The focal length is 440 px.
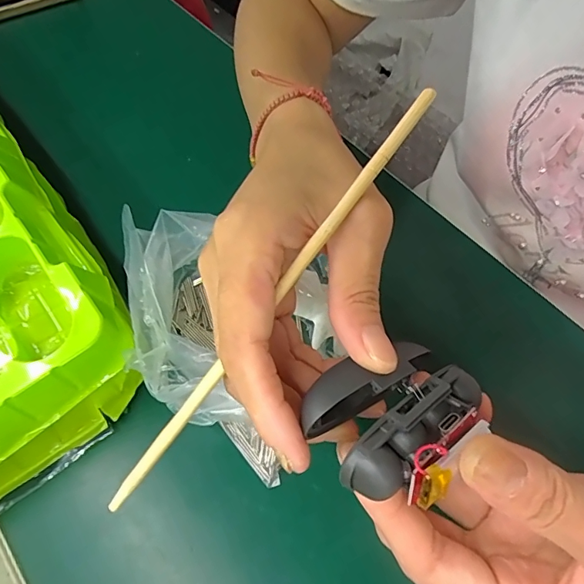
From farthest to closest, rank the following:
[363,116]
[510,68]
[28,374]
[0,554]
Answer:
[363,116], [510,68], [0,554], [28,374]

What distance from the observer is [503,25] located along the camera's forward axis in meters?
0.227

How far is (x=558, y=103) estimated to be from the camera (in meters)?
0.228

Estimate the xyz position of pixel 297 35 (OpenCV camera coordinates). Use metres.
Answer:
(0.004, -0.163, 0.280)

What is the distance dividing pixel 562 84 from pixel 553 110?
0.013m

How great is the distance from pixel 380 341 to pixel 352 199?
52mm

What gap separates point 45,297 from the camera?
221 mm

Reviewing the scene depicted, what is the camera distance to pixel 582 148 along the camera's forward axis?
22.5cm

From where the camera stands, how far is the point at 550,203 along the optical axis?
25.7cm

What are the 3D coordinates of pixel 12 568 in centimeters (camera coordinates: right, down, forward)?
(-12.6, 12.4, 19.8)

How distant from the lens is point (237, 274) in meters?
0.146

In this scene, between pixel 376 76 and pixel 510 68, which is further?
pixel 376 76

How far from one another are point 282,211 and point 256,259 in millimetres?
21

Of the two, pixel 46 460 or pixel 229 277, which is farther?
pixel 46 460

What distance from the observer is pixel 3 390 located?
0.176m

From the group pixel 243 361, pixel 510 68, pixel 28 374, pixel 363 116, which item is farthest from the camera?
pixel 363 116

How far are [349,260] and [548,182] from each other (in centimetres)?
16.1

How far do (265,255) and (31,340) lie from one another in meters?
0.133

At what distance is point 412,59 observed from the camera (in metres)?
0.996

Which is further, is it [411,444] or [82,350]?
[82,350]

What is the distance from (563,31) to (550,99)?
32 mm

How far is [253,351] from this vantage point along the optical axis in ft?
0.466

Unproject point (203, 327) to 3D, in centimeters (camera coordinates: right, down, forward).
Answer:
(-5.1, 2.1, 25.3)
